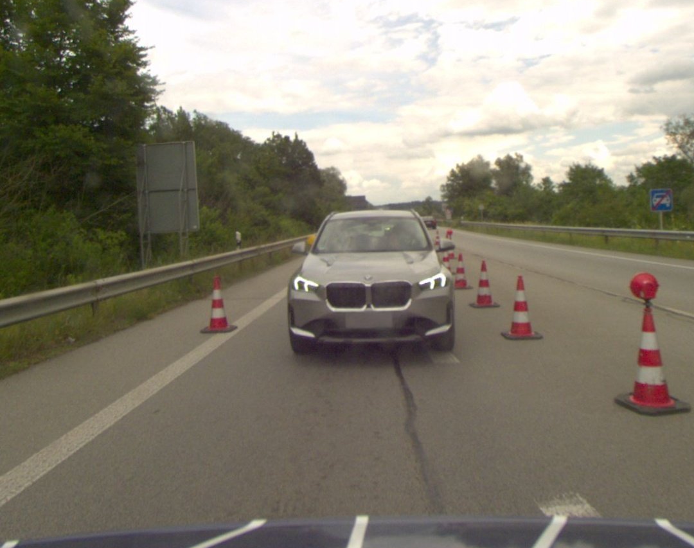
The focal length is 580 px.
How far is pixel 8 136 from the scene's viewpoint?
1401 centimetres

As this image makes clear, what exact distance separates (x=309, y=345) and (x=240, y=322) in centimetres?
398

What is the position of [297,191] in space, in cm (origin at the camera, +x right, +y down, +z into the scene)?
(-404, -711, 4902)

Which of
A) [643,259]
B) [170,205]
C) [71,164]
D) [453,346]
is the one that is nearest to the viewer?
[453,346]

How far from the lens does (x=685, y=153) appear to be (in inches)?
1799

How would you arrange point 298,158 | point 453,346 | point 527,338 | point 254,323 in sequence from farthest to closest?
point 298,158, point 254,323, point 527,338, point 453,346

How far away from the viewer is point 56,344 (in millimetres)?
7846

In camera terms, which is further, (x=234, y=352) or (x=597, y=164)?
(x=597, y=164)

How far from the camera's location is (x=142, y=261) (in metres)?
15.5

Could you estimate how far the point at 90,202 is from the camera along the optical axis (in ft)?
53.7

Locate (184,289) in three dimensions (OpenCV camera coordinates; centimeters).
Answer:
(-339, 28, 1242)

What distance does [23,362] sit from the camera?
7.25 metres

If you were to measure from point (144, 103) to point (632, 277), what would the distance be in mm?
13002

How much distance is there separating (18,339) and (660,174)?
4828 cm

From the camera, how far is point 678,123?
45658mm

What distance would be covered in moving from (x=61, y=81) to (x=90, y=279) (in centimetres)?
587

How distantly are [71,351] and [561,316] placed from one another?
712 centimetres

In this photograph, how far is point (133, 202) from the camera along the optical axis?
639 inches

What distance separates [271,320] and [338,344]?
13.1 ft

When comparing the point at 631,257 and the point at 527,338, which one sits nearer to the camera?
the point at 527,338

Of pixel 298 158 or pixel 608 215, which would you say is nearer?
pixel 608 215

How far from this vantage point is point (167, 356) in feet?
24.8

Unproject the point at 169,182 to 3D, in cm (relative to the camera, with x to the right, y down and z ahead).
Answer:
(-475, -252, 1578)
